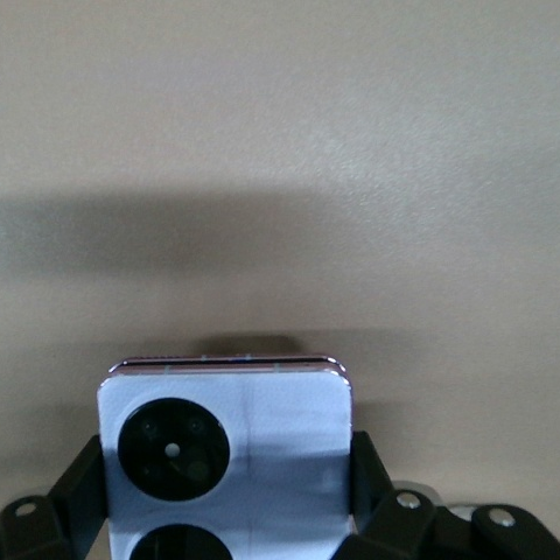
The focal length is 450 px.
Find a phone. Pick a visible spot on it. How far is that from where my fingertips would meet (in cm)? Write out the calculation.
Where the fingertips would meet: pixel (230, 446), depth: about 16.4 cm
Phone: pixel (228, 448), depth: about 12.9 cm
Ahead = object depth - fingertip depth = 12.9 - 16.4 = -3.5 cm
Right of the fingertips: about 0.2 cm
Down from the fingertips: about -1.2 cm
Straight-line distance = sqrt(ahead^2 + right^2 + down^2) = sqrt((-3.5)^2 + 0.2^2 + (-1.2)^2) = 3.7 cm
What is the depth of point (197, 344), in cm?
16.7
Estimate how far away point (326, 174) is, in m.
0.16
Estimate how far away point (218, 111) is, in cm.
15.4
